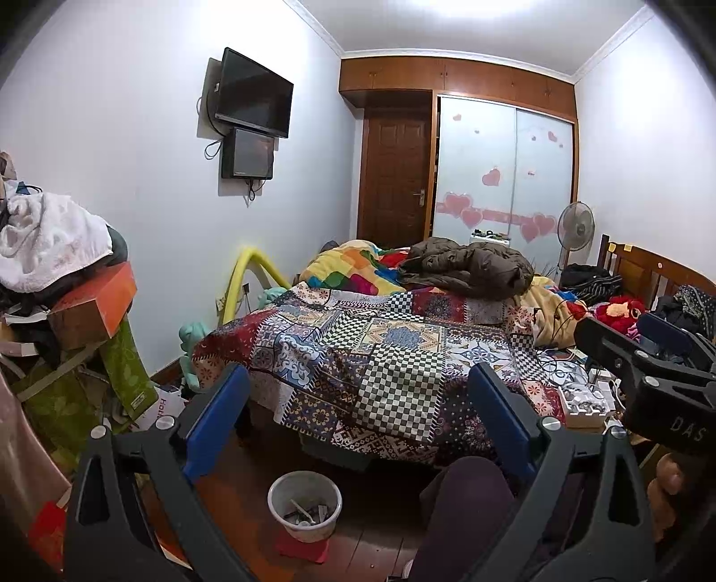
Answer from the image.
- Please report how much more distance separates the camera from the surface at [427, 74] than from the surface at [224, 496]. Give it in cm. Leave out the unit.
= 147
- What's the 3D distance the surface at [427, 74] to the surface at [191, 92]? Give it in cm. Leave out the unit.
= 228
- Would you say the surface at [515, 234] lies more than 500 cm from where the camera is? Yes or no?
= no
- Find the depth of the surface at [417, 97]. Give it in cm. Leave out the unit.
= 237
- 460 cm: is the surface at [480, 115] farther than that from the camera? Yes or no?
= no
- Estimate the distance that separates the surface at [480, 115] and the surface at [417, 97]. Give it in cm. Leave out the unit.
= 71
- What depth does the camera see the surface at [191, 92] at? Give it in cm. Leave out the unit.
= 89
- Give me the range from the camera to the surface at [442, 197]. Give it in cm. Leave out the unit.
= 249
